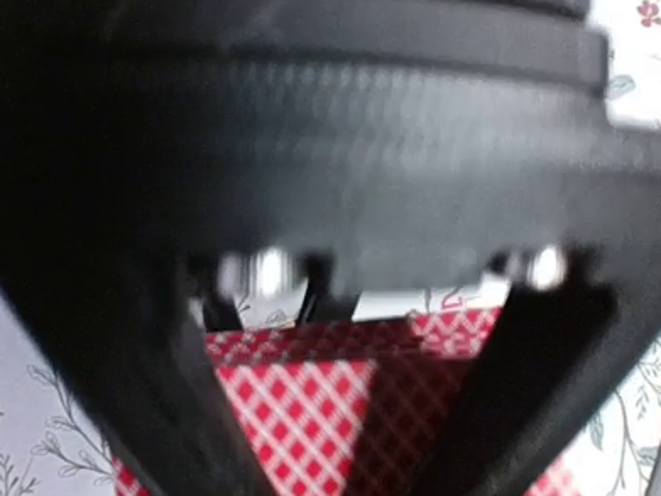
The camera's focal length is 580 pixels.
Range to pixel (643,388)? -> The depth is 26.4 cm.
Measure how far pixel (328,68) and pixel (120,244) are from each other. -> It's about 1.5 cm.
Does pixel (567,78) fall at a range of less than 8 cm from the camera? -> Yes
